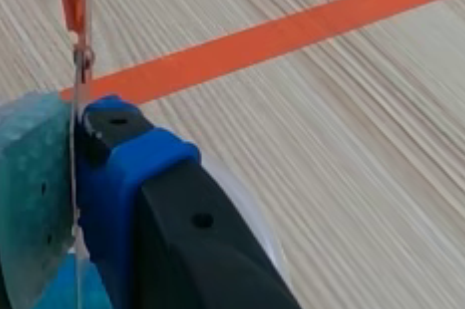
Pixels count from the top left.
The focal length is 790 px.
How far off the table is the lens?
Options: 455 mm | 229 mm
229 mm
